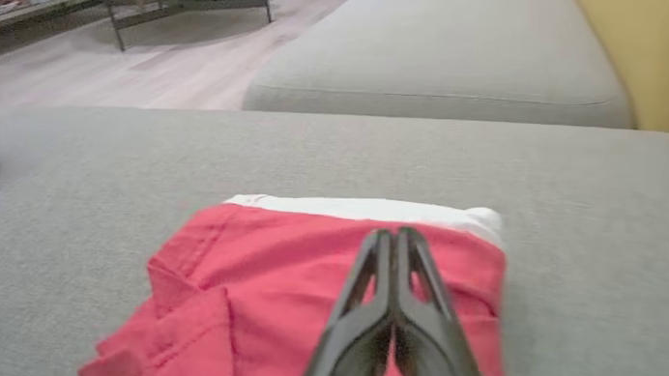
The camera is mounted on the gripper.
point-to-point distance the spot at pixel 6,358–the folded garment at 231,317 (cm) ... 14.7
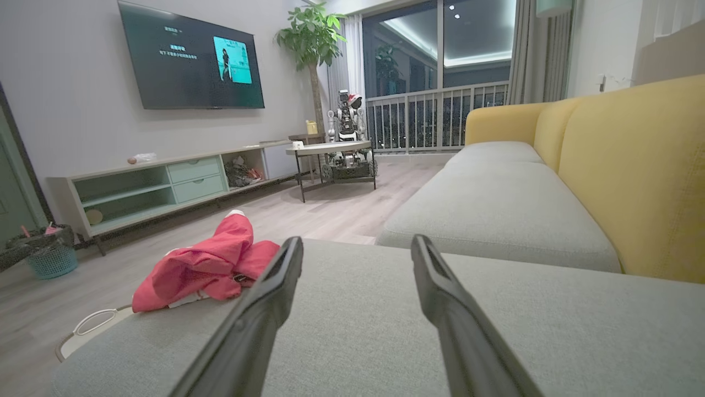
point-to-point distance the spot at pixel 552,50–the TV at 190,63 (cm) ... 326.6
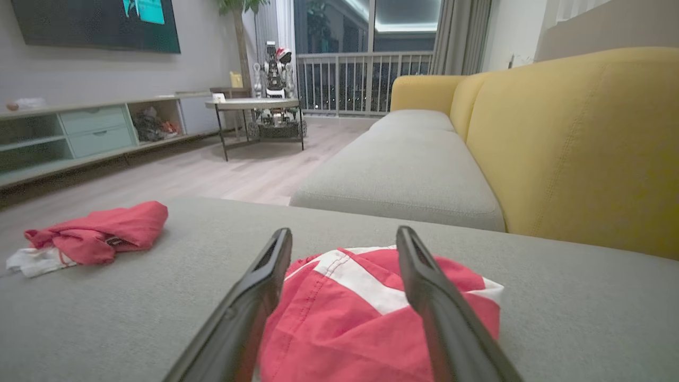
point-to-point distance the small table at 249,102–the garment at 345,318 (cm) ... 206.2
